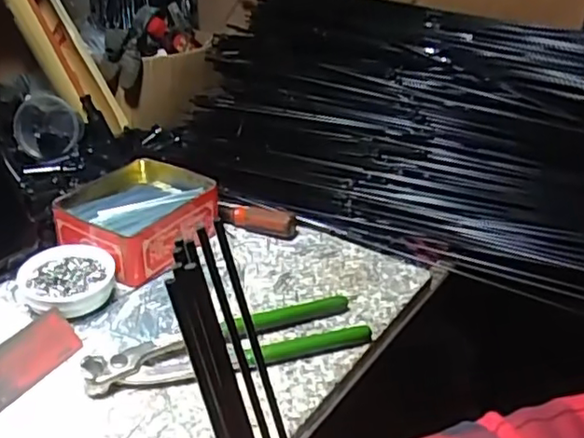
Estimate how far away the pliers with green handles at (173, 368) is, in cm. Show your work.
Endpoints: (85, 388), (368, 325)
Actual size ~ 20.0 cm
Size in the image = sqrt((368 - 85)**2 + (388 - 325)**2) = 290 px
Focal length ~ 620 px
Distance from the camera = focal length * actual size / size in the image = 620 * 20.0 / 290 = 42.8 cm
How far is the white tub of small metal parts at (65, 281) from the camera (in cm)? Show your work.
Endpoints: (15, 281), (115, 281)
Actual size ~ 7.8 cm
Size in the image = 115 - 15 = 100 px
Distance from the camera = focal length * actual size / size in the image = 620 * 7.8 / 100 = 48.4 cm
